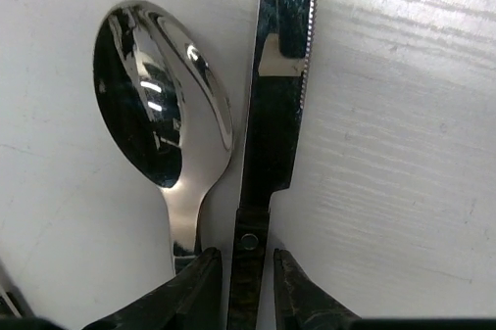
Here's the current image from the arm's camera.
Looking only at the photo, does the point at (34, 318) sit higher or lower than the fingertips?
Lower.
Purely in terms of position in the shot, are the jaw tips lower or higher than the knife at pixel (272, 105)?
Lower.
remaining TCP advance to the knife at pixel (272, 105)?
Approximately 20mm.
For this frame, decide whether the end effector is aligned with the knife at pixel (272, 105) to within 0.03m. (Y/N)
N.
